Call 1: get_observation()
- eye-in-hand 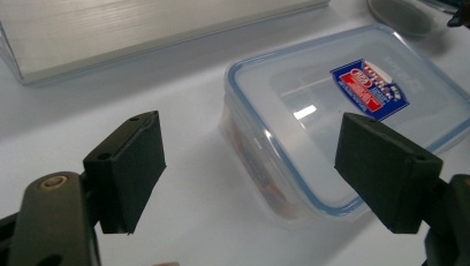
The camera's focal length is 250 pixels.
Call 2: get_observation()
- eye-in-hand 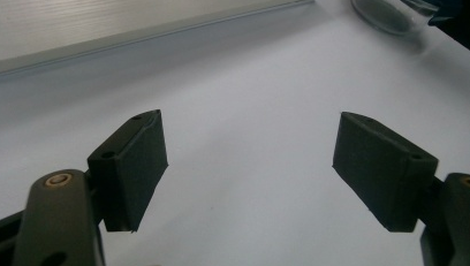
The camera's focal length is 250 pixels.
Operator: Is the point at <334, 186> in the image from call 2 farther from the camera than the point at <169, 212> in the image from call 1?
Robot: Yes.
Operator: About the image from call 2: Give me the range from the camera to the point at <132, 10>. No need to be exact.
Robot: Approximately 9 inches.
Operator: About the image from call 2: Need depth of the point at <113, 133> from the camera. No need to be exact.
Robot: Approximately 3 inches.
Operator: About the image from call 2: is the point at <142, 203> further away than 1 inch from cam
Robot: Yes.
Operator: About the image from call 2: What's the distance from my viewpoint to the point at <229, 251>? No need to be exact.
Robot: Approximately 6 inches.
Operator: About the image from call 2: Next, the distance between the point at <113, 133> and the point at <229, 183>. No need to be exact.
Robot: Approximately 4 inches.
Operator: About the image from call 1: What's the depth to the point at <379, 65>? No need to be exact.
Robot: Approximately 8 inches.
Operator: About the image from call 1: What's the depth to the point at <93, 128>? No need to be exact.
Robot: Approximately 8 inches.
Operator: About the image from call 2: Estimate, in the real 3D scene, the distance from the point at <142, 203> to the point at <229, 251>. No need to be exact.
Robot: Approximately 4 inches.
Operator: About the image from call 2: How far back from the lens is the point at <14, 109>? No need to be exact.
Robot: Approximately 7 inches.
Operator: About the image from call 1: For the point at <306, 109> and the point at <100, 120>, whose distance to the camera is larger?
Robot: The point at <100, 120>.
